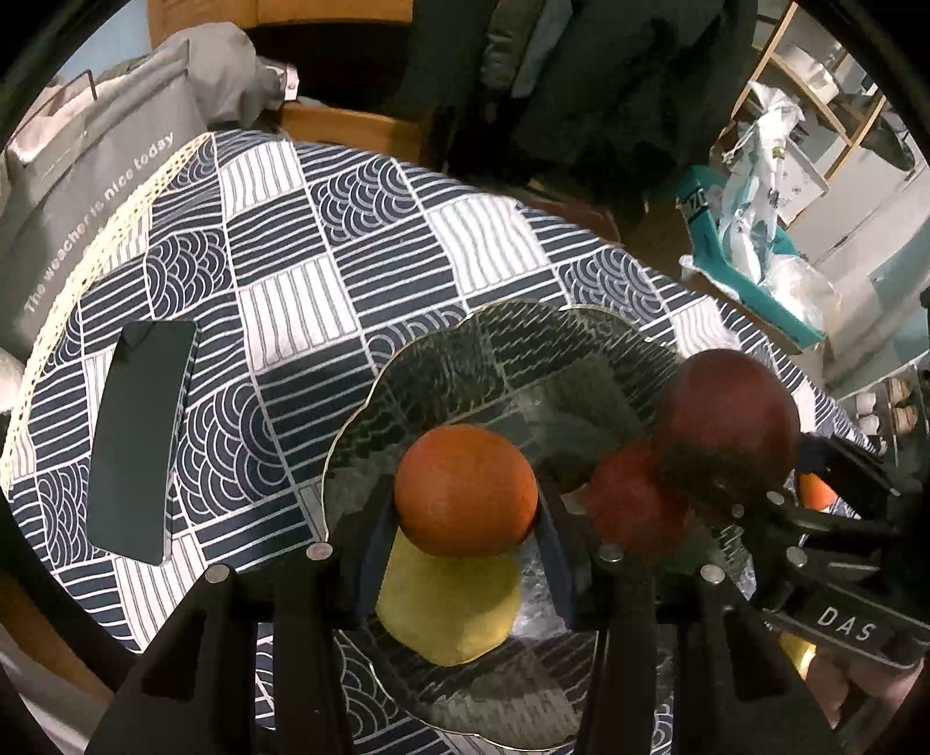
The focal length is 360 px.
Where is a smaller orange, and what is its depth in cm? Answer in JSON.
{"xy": [466, 493], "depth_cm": 9.6}
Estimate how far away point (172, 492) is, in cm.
15.1
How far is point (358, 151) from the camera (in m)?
0.237
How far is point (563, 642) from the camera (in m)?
0.170
